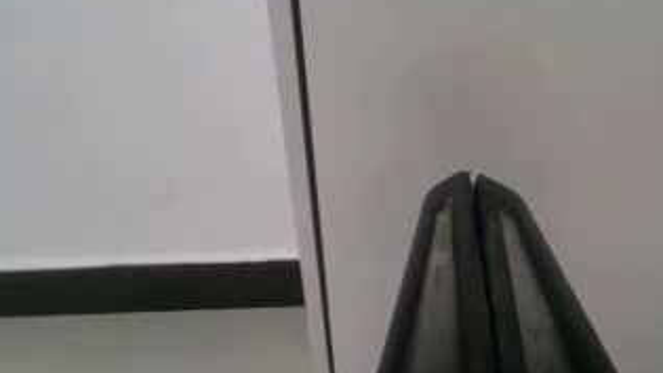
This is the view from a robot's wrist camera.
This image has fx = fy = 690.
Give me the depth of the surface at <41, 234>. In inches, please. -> 28.0in
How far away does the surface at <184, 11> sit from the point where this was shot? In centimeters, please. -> 55.9cm
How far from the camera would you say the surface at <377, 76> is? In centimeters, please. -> 27.5cm
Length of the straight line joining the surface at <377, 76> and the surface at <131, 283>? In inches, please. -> 21.1in
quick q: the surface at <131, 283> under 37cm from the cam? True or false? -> false
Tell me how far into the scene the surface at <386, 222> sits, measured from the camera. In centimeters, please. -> 32.2cm
